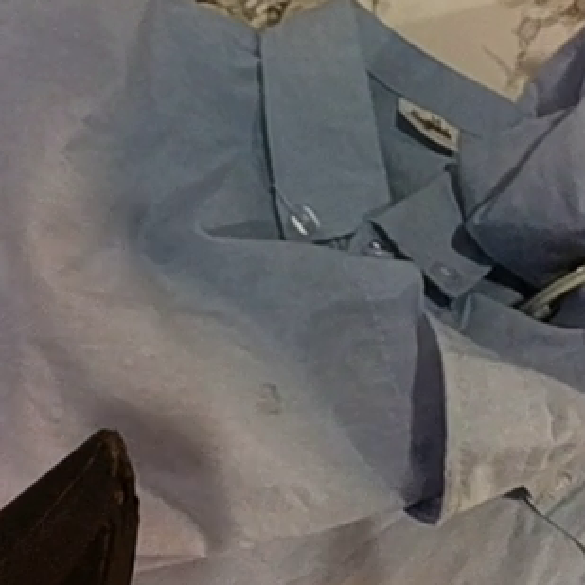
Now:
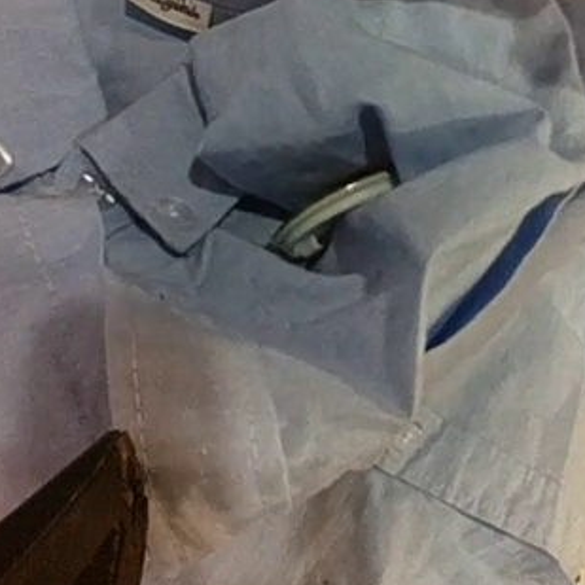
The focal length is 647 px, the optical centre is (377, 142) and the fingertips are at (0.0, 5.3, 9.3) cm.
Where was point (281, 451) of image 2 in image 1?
[550, 435]
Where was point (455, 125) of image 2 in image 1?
out of view
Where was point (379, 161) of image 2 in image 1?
out of view
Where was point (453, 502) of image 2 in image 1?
[584, 544]
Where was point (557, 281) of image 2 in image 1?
out of view
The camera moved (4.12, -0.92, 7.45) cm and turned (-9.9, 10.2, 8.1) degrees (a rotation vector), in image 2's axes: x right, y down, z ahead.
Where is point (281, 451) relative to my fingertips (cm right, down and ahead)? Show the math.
Match in image 1: (550, 435)
Lens distortion: too large to triangulate
Depth by eye ≈ 9.9 cm
Right of the camera ≈ -1.6 cm
Down from the camera ≈ 5.2 cm
Offset = (right, down, depth) − fingertips = (-1.6, 5.2, 9.9) − (0.0, 5.3, 9.3) = (-1.6, -0.1, 0.6) cm
Between the fingers? maybe
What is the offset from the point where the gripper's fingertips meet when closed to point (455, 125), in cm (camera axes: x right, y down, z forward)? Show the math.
Match in image 1: out of view, so can't triangulate
Depth by eye ≈ 14.3 cm
Right of the camera = (x − centre x) × depth ÷ focal length = (455 − 377) × 14.3 ÷ 647 = 1.7 cm
Down from the camera = (y − centre y) × depth ÷ focal length = (125 − 142) × 14.3 ÷ 647 = -0.4 cm
Offset = (right, down, depth) − fingertips = (1.7, -0.4, 14.3) − (0.0, 5.3, 9.3) = (1.7, -5.7, 5.0) cm
Between the fingers? no
